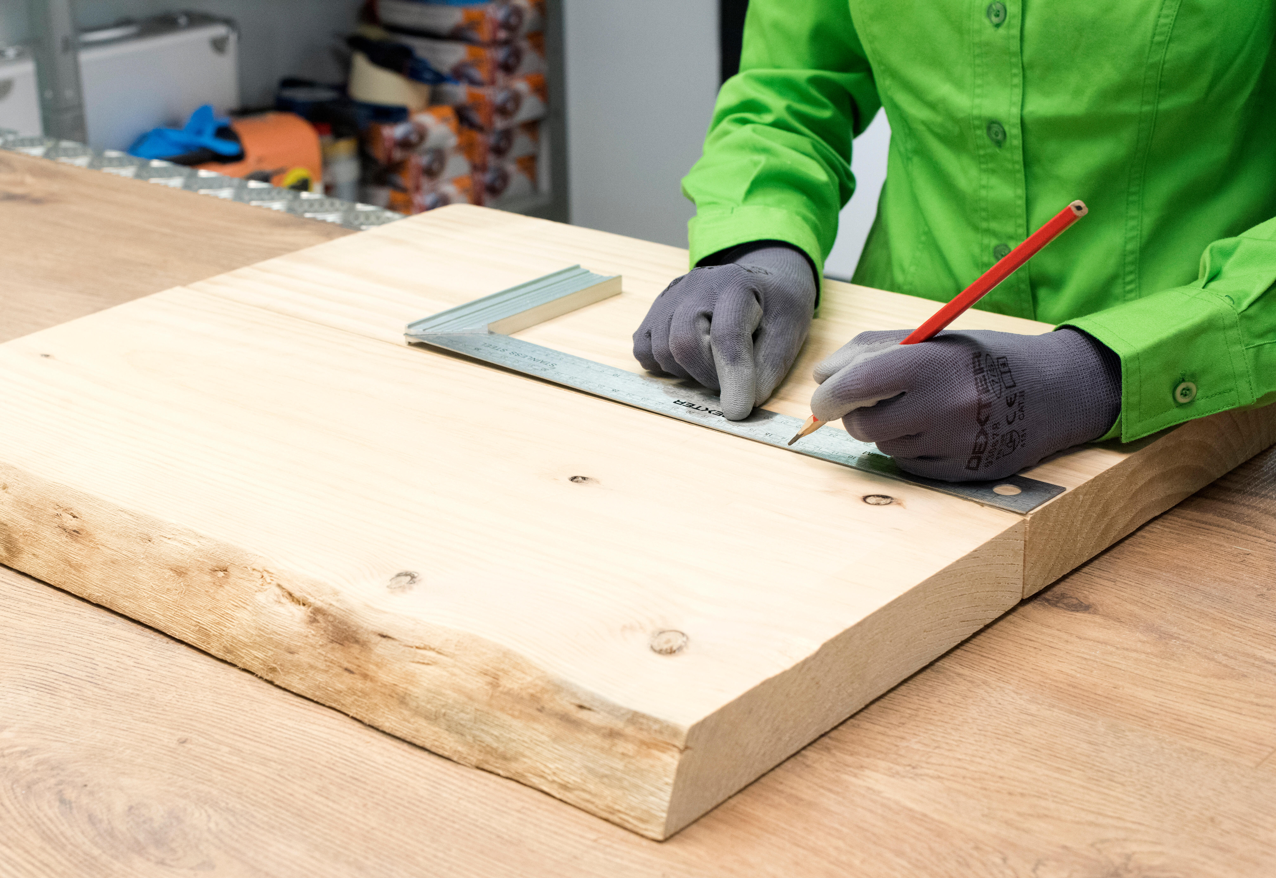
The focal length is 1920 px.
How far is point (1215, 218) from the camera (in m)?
0.949
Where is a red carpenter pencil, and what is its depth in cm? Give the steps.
Pixel: (980, 287)
Endpoints: (789, 443), (1085, 203)
Apparent size = √((1085 − 789)² + (443 − 203)²) = 381 px
True size ≈ 15.3 cm
Distance from the camera = focal length × true size ÷ apparent size = 1920 × 15.3 ÷ 381 = 77.1 cm
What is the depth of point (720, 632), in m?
0.683
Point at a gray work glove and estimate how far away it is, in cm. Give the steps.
Pixel: (971, 398)
Endpoints: (810, 401), (1119, 396)
Apparent size = √((1119 − 810)² + (401 − 396)²) = 309 px
True size ≈ 12.5 cm
Distance from the camera = focal length × true size ÷ apparent size = 1920 × 12.5 ÷ 309 = 77.7 cm
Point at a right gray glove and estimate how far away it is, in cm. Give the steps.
Pixel: (733, 324)
Endpoints: (656, 373), (813, 272)
Apparent size = √((813 − 656)² + (373 − 272)²) = 187 px
True size ≈ 8.5 cm
Distance from the camera = focal length × true size ÷ apparent size = 1920 × 8.5 ÷ 187 = 87.3 cm
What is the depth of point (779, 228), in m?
0.958
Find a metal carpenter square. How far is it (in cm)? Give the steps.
Pixel: (661, 393)
Endpoints: (416, 322), (1029, 511)
Apparent size = √((1029 − 416)² + (511 − 322)²) = 641 px
True size ≈ 29.7 cm
Distance from the camera = focal length × true size ÷ apparent size = 1920 × 29.7 ÷ 641 = 89.0 cm
